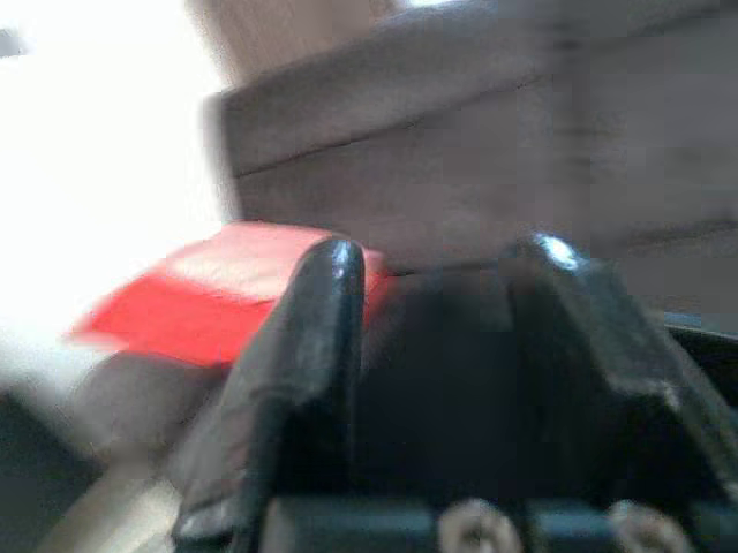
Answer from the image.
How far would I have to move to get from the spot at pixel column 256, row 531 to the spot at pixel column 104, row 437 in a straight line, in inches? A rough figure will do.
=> ~40 in
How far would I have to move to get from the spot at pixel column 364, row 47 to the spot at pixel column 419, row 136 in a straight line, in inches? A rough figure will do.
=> ~8 in
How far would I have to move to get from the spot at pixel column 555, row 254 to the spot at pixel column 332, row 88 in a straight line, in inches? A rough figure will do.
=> ~38 in
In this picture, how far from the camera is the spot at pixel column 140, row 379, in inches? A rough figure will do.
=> ~35 in
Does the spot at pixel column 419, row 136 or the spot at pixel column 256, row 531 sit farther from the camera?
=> The spot at pixel column 419, row 136
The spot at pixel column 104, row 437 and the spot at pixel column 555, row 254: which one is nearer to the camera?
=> The spot at pixel column 555, row 254
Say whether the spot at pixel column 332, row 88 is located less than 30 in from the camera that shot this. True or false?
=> False
